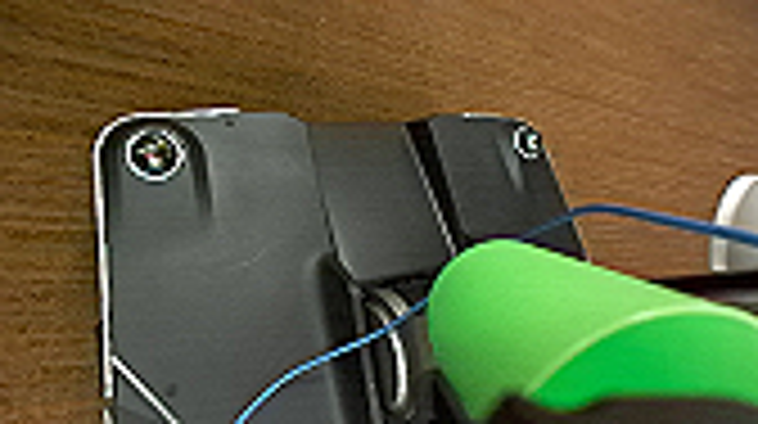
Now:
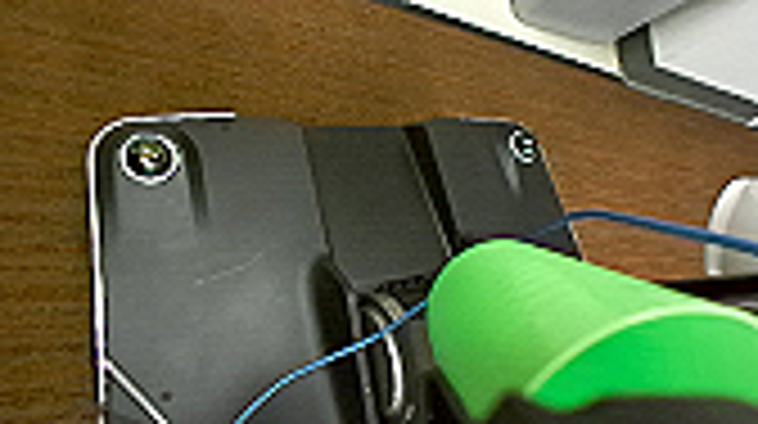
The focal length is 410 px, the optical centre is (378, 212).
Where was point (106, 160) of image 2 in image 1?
[111, 154]
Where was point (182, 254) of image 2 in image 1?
[187, 250]
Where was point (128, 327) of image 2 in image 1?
[134, 322]
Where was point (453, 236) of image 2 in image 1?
[457, 236]
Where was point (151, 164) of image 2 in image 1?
[155, 160]
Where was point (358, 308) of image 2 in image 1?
[362, 304]
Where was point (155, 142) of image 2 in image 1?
[159, 137]
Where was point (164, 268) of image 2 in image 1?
[169, 264]
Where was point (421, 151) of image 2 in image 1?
[426, 149]
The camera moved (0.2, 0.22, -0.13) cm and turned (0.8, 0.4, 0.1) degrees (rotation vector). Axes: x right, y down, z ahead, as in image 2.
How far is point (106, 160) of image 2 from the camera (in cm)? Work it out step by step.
Same point in image 1: (111, 154)
Lens distortion: small
Without the rotation = (111, 154) rotated by (-0.8, -0.4, -0.1) degrees = (107, 160)
Shift in x = 107 - 106 = 1 px, too small to triangulate
Depth by eye ~ 40.3 cm
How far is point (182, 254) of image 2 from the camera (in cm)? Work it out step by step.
Same point in image 1: (187, 250)
Lens distortion: small
Without the rotation = (187, 250) rotated by (-0.8, -0.4, -0.1) degrees = (183, 256)
Shift in y = 256 - 254 = 2 px, too small to triangulate
Depth by eye ~ 40.6 cm
